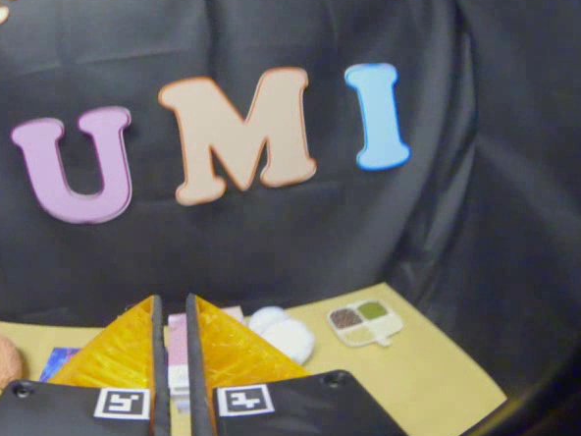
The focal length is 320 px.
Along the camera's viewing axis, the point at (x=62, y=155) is 0.597 m out.
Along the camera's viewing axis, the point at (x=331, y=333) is 0.700 m out.
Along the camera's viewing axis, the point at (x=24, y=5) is 0.409 m out.
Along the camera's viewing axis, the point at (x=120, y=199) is 0.681 m out.
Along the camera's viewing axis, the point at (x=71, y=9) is 0.467 m out.
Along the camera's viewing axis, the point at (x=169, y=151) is 0.677 m out.
